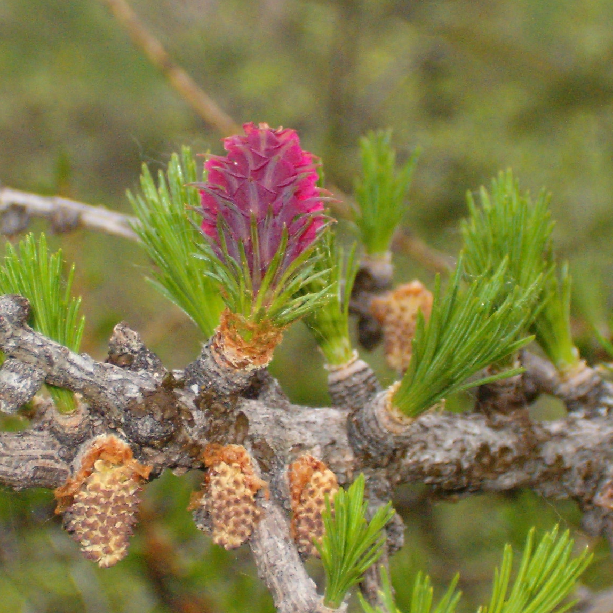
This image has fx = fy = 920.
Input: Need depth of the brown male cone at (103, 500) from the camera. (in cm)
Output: 7.2 cm
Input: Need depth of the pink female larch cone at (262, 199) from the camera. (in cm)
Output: 7.0 cm
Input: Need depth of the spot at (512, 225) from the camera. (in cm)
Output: 8.7 cm
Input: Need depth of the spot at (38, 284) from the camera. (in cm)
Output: 7.4 cm
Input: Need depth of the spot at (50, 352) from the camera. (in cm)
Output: 7.1 cm
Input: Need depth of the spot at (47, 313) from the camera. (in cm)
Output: 7.5 cm
